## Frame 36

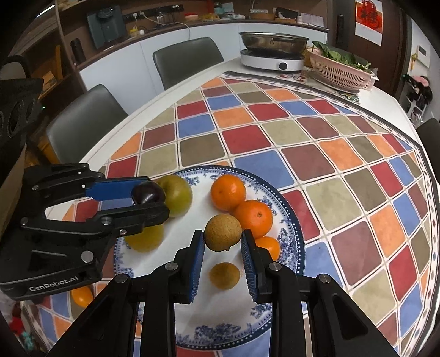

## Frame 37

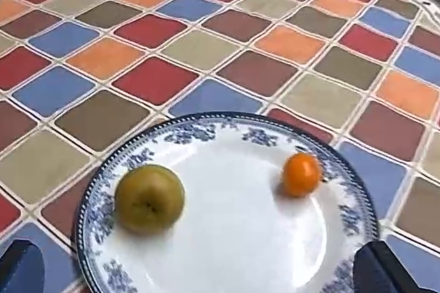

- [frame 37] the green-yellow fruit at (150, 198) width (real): 0.048 m
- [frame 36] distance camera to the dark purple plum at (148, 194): 0.118 m
